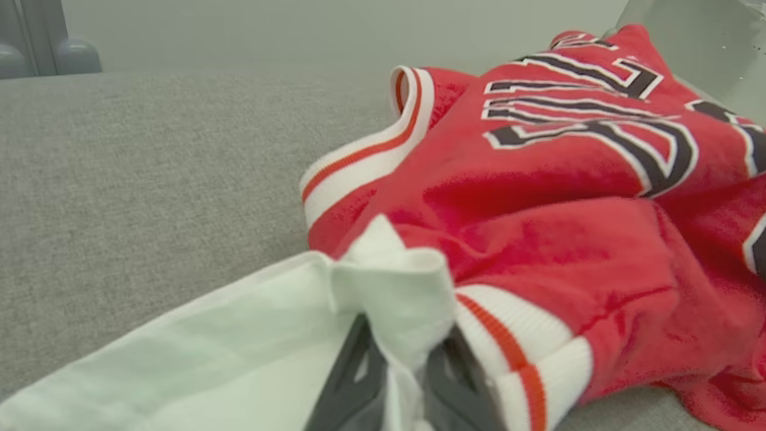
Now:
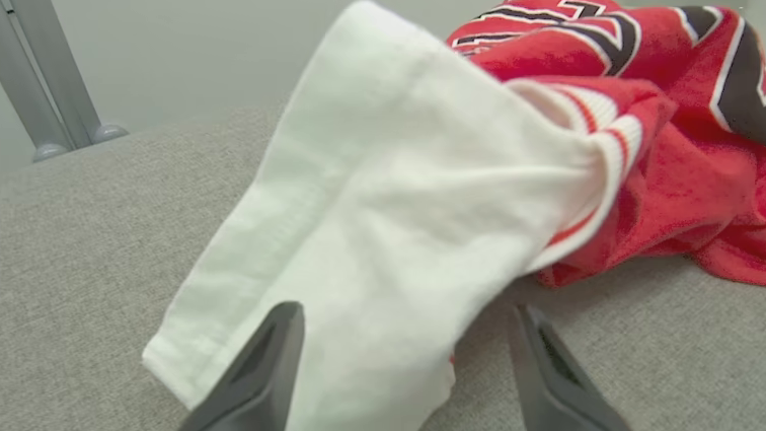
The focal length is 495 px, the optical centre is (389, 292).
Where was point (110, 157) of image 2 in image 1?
[62, 104]
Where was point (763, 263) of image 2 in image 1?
[741, 411]
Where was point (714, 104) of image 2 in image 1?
[749, 245]
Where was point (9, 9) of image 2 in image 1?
out of view
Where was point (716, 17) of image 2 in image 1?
out of view
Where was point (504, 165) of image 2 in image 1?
moved
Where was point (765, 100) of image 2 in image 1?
out of view
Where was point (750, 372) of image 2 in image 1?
out of view
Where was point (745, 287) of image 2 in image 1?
out of view
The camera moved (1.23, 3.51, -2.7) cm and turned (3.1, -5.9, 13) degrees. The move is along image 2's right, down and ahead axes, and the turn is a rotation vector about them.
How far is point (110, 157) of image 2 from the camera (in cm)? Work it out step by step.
Match in image 1: (62, 104)
Lens distortion: small
Corrected for the turn = (62, 104) rotated by (-3.1, 5.9, -13) degrees = (107, 211)
Disparity in y = 211 − 157 = 54 px
Pixels from centre = 211 − 292 = -81 px
Depth = (focal length × move down − pixels from centre × move ahead) ÷ disparity = (495 × 3.51 − (-81) × (-2.7)) ÷ 54 = (1737.45 − 218.7) ÷ 54 = 1518.75 ÷ 54 = 28.1 cm
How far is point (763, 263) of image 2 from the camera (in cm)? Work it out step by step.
Match in image 1: (741, 411)
Lens distortion: small
Corrected for the turn = (741, 411) rotated by (-3.1, 5.9, -13) degrees = (852, 354)
Disparity in y = 354 − 263 = 91 px
Pixels from centre = 354 − 292 = 62 px
Depth = (focal length × move down − pixels from centre × move ahead) ÷ disparity = (495 × 3.51 − 62 × (-2.7)) ÷ 91 = (1737.45 − (-167.4)) ÷ 91 = 1904.85 ÷ 91 = 20.9 cm
